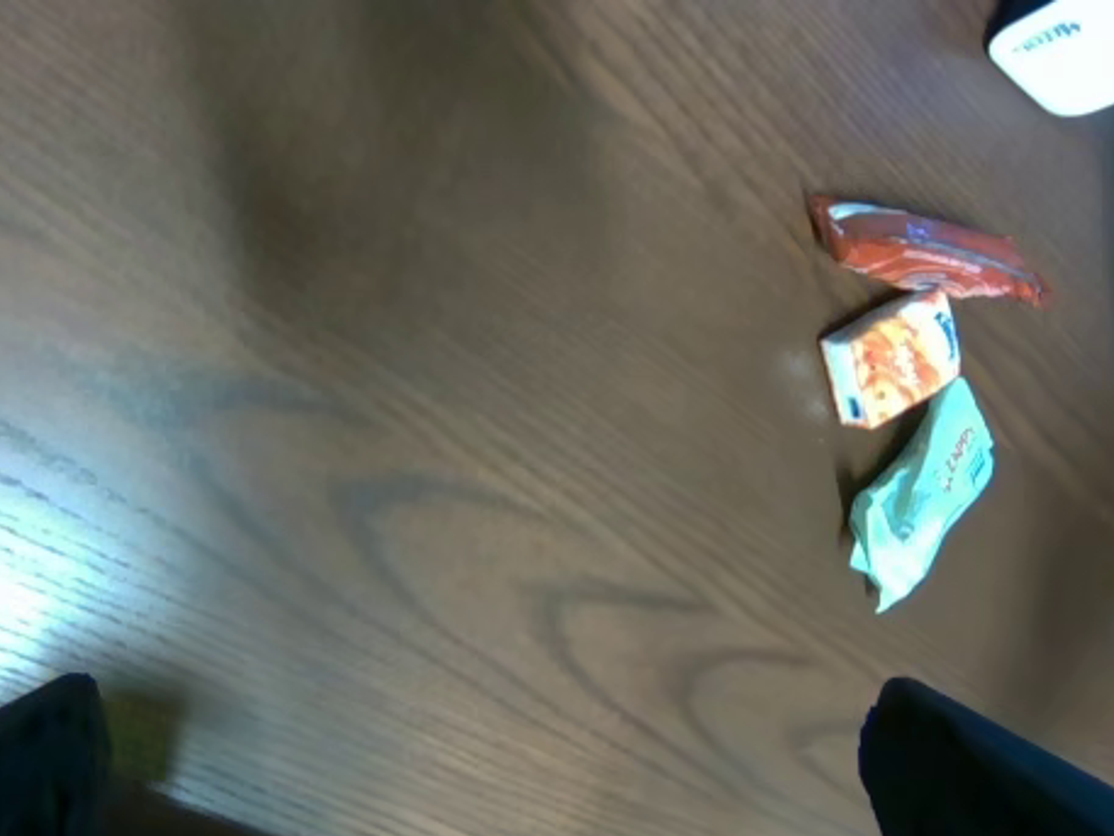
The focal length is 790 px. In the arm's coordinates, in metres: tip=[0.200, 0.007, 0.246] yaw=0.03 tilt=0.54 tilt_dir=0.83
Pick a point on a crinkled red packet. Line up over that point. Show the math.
Crinkled red packet: at (903, 247)
Spot straight below the gripper: (243, 473)
Gap right in the image ≈ 0.330 m
Gap up in the image ≈ 0.112 m
Image right, in the arm's axes = (cos(yaw), sin(yaw)) = (cos(0.03), sin(0.03)) = (1.000, 0.030)
Image up, in the arm's axes = (-sin(yaw), cos(yaw)) = (-0.030, 1.000)
Move = gap right × image right + gap up × image up = 0.330 × (1.000, 0.030) + 0.112 × (-0.030, 1.000) = (0.327, 0.122) m
New position = tip + move = (0.200, 0.007) + (0.327, 0.122) = (0.527, 0.129) m
Distance to move = √(0.327² + 0.122²) = 0.349 m
Lined up before moving (within 0.02 m)? 0.349 ≥ 0.02, so no
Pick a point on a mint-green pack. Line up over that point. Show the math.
Mint-green pack: at (929, 486)
Spot straight below the gripper: (243, 473)
Gap right in the image ≈ 0.377 m
Gap up in the image ≈ -0.018 m
Image right, in the arm's axes = (cos(yaw), sin(yaw)) = (cos(0.03), sin(0.03)) = (1.000, 0.030)
Image up, in the arm's axes = (-sin(yaw), cos(yaw)) = (-0.030, 1.000)
Move = gap right × image right + gap up × image up = 0.377 × (1.000, 0.030) + (-0.018) × (-0.030, 1.000) = (0.378, -0.007) m
New position = tip + move = (0.200, 0.007) + (0.378, -0.007) = (0.578, 0.000) m
Distance to move = √(0.378² + (-0.007)²) = 0.378 m
Lined up before moving (within 0.02 m)? 0.378 ≥ 0.02, so no
